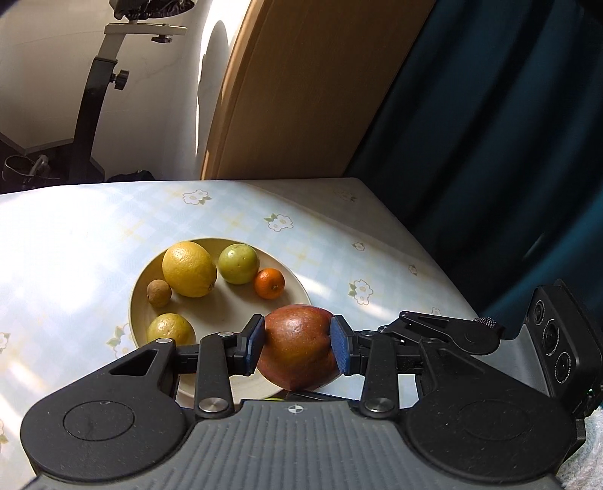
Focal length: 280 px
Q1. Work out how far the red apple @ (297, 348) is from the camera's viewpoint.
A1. 5.6in

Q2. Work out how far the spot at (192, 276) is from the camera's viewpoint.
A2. 10.3in

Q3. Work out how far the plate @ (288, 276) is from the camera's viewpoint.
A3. 13.4in

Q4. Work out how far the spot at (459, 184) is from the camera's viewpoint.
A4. 20.1in

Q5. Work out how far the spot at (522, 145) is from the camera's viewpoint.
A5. 15.0in

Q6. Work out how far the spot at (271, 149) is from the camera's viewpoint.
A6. 19.6in

